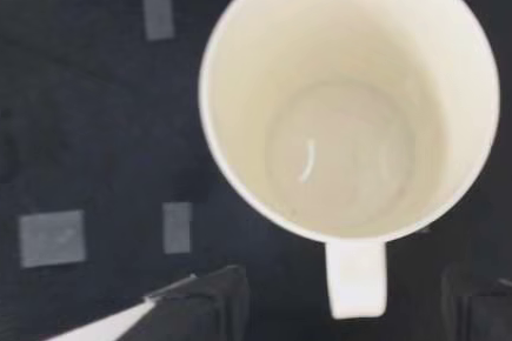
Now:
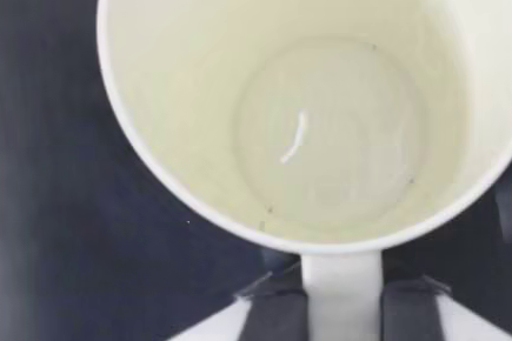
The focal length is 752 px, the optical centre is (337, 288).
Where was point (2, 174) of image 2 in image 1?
out of view
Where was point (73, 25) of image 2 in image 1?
out of view
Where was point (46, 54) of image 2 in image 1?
out of view
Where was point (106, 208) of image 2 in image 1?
out of view
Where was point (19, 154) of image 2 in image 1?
out of view
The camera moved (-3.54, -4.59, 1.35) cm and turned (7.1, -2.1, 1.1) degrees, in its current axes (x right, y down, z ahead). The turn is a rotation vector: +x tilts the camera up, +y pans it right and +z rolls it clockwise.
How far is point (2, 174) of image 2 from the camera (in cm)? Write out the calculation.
Same point in image 1: out of view, so can't triangulate
Depth: about 28.1 cm
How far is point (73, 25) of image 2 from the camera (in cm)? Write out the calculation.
Same point in image 1: out of view, so can't triangulate
Depth: about 28.9 cm
